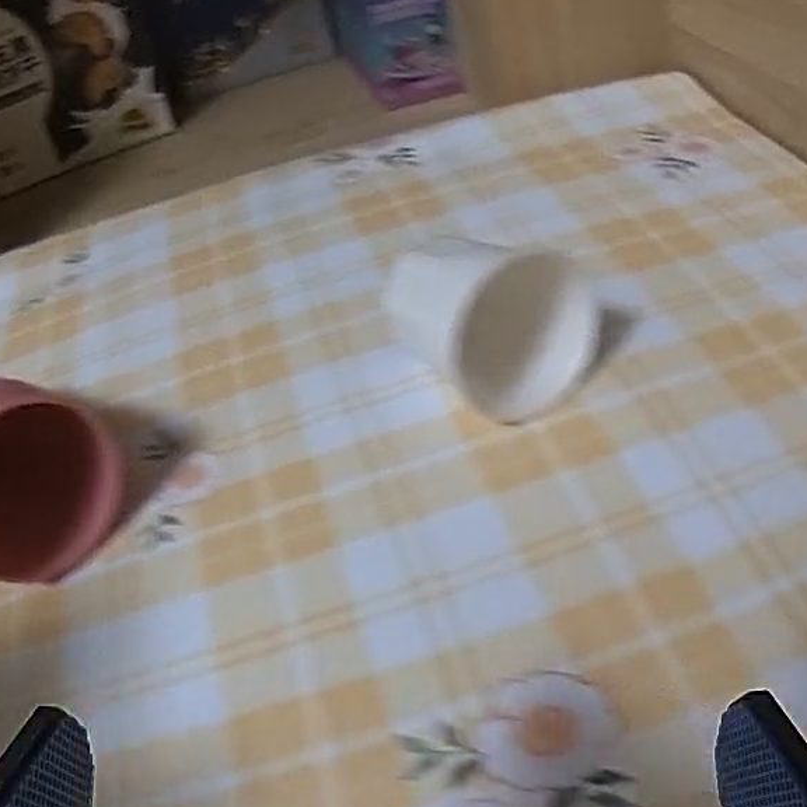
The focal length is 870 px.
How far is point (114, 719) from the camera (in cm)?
26.7
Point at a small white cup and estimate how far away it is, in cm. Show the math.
Pixel: (507, 321)
Edges: (423, 245), (576, 383)
Apparent size = sqrt((576 - 423)^2 + (383 - 245)^2) = 206 px
Real size ≈ 7.9 cm
Depth = focal length * real size / apparent size = 870 * 7.9 / 206 = 33.4 cm
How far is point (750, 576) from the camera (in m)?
0.257
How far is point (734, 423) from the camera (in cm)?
30.4
